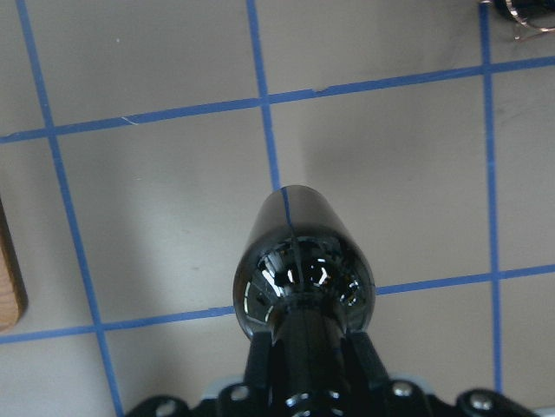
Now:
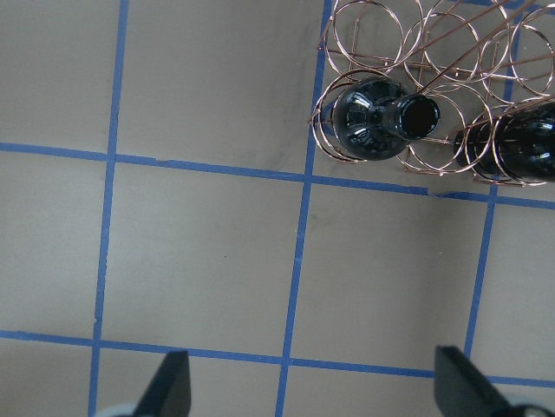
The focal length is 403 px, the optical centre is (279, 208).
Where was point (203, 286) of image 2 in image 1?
[392, 217]
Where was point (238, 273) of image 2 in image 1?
[427, 194]
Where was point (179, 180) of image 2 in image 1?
[343, 107]
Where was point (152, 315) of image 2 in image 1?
hidden
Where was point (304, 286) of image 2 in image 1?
[502, 191]
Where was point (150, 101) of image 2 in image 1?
[294, 25]
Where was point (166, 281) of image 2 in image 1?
[352, 222]
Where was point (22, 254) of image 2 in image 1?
[194, 230]
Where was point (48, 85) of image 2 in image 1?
[178, 38]
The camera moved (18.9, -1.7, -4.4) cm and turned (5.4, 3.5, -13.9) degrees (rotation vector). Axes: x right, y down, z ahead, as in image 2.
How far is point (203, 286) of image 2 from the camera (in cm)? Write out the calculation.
In image 1: (392, 217)
Lens distortion: small
With the camera's turn undone = (392, 217) rotated by (-5.4, -3.5, 13.9) degrees = (357, 278)
Disparity in x = 357 - 203 = 154 px
Pixels from centre = 357 - 279 = 78 px
Depth = (focal length × move right - pixels from centre × move ahead) / disparity = (403 × 18.9 - 78 × (-4.4)) / 154 = (7616.7 - (-343.2)) / 154 = 7959.9 / 154 = 51.7 cm
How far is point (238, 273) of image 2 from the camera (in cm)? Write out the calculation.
In image 1: (427, 194)
Lens distortion: small
With the camera's turn undone = (427, 194) rotated by (-5.4, -3.5, 13.9) degrees = (395, 264)
Disparity in x = 395 - 238 = 157 px
Pixels from centre = 395 - 279 = 116 px
Depth = (focal length × move right - pixels from centre × move ahead) / disparity = (403 × 18.9 - 116 × (-4.4)) / 157 = (7616.7 - (-510.4)) / 157 = 8127.1 / 157 = 51.8 cm
